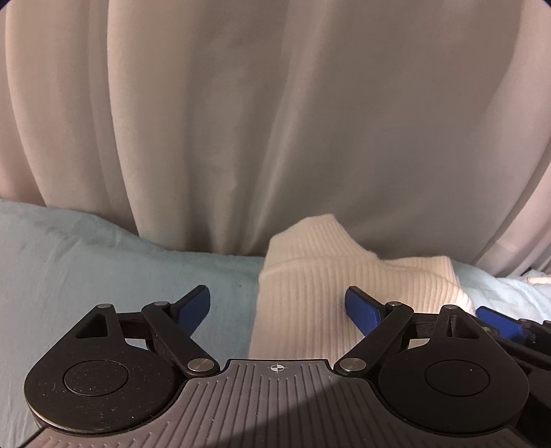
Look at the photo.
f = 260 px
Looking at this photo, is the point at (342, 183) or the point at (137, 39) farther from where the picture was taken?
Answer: The point at (342, 183).
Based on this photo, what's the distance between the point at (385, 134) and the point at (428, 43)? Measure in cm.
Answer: Roughly 9.5 cm.
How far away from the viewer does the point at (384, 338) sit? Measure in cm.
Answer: Roughly 7.2 cm.
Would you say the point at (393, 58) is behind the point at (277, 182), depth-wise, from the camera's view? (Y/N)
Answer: N.
